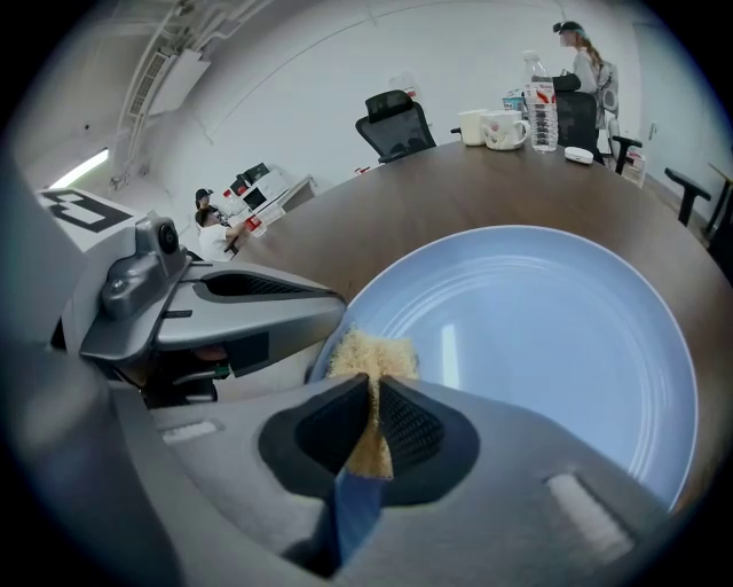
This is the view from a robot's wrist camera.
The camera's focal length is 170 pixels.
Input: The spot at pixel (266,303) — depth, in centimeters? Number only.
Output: 8.2
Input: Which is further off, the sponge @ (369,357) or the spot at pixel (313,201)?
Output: spot at pixel (313,201)
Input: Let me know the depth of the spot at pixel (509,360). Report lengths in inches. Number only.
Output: 3.6
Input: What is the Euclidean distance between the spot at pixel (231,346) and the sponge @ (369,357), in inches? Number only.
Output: 3.6
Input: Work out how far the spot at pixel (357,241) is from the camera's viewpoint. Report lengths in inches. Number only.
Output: 10.3
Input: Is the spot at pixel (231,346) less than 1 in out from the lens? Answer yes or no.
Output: no
